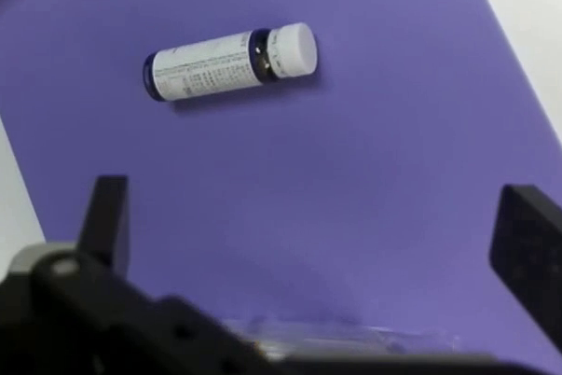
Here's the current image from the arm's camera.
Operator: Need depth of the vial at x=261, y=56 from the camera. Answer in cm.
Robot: 29.2
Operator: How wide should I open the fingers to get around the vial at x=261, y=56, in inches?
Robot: 0.9
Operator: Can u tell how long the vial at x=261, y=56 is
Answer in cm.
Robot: 8.1
